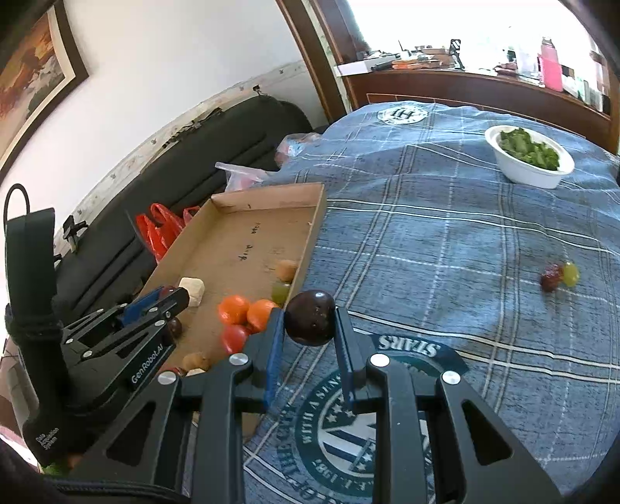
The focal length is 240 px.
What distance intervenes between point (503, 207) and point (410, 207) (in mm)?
123

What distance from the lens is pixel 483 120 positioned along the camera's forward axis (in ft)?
1.164

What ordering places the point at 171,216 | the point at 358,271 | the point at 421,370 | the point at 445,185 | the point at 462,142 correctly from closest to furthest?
the point at 421,370
the point at 358,271
the point at 445,185
the point at 462,142
the point at 171,216

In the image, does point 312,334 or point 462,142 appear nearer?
point 312,334

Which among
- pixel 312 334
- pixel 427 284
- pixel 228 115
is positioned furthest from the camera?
pixel 228 115

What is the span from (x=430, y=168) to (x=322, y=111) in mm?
1353

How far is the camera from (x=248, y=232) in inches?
12.91

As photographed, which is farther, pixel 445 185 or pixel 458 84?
pixel 458 84

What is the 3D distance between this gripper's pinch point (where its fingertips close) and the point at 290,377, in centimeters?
8.5

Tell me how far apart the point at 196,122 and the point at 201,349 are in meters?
1.241

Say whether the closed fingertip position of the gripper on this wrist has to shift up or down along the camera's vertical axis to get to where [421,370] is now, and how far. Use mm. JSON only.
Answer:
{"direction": "down", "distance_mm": 48}

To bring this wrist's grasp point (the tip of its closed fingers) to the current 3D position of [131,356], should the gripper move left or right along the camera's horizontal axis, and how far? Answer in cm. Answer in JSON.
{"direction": "left", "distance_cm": 8.7}

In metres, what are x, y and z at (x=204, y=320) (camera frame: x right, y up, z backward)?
(-0.115, -0.072, -0.243)

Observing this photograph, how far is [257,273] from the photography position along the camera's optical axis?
269 millimetres

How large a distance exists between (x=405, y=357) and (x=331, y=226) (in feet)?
0.593

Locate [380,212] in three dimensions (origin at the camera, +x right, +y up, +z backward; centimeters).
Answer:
(8.9, 5.3, -27.9)

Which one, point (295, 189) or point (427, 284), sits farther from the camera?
point (295, 189)

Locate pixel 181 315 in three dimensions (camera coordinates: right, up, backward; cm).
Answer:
(-15.3, -7.2, -25.6)

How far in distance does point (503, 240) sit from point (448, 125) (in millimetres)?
336

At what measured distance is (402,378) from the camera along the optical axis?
6.3 cm

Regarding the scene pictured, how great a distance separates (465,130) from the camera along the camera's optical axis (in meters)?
0.352

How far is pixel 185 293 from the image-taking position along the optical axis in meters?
0.182

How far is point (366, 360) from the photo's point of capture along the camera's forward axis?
0.243 ft

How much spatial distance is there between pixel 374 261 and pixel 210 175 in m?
1.003

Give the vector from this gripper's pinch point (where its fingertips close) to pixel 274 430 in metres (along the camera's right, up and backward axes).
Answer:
(-0.028, -0.103, -0.023)

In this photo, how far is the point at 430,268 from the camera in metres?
0.205

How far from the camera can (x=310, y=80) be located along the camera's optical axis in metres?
1.274
